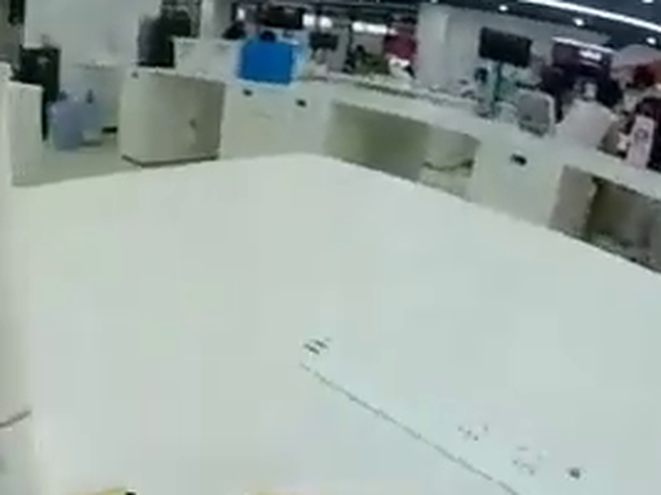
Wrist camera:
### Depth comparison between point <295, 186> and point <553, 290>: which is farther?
point <295, 186>

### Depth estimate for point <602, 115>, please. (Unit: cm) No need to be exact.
304

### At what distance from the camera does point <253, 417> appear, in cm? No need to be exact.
28

